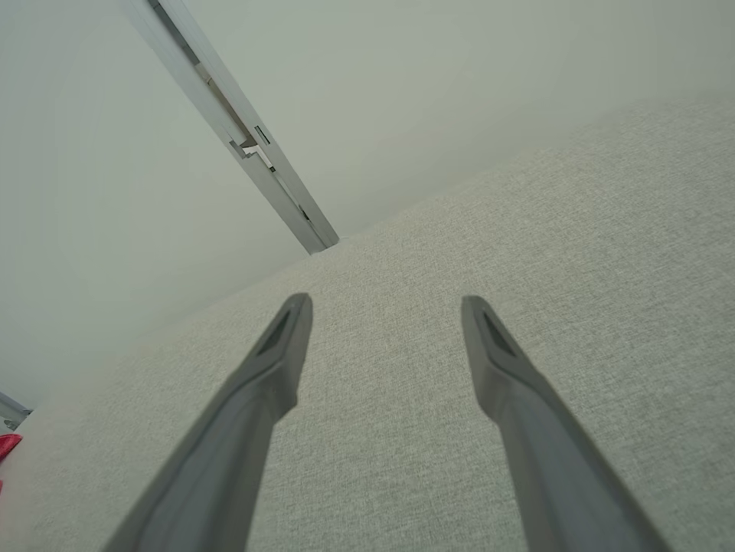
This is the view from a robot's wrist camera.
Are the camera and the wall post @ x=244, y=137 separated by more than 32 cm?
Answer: yes
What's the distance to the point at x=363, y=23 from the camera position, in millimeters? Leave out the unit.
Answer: 582
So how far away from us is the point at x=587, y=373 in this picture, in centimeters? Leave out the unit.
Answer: 19.1
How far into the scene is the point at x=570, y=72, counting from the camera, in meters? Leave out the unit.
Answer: 0.630
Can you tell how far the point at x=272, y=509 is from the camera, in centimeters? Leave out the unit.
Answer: 22.3
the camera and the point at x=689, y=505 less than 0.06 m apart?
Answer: no
